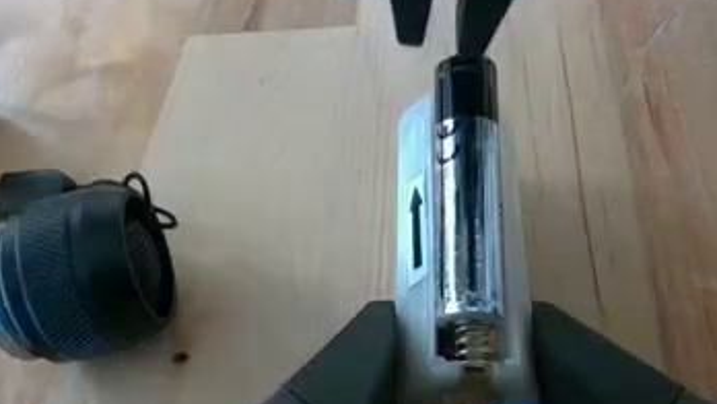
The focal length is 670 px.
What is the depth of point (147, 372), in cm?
11.2
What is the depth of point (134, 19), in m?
0.171
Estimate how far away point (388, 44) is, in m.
0.154
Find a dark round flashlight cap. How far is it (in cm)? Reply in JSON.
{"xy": [71, 295], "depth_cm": 9.9}
